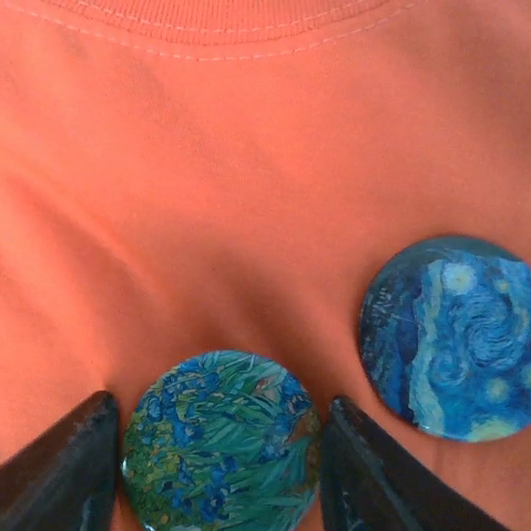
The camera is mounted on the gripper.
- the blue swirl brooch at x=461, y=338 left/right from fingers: 51 mm to the right
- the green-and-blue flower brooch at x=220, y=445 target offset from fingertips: 1 mm to the left, 1 mm down, 8 mm back
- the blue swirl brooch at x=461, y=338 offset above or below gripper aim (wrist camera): 17 mm up
